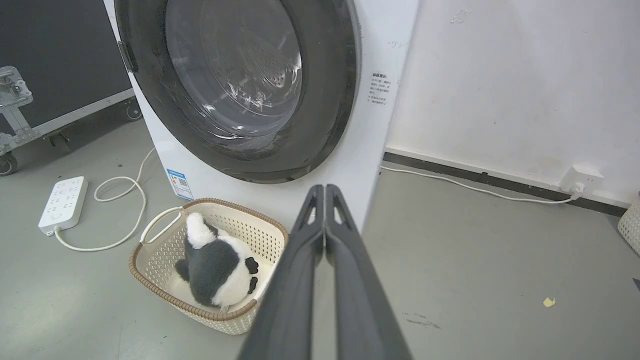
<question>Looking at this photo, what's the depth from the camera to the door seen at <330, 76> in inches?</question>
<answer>14.6 in</answer>
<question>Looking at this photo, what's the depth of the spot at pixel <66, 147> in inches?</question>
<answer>40.3 in</answer>
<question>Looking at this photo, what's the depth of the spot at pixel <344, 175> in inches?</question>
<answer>20.1 in</answer>
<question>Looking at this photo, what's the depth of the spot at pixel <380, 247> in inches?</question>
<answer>28.9 in</answer>
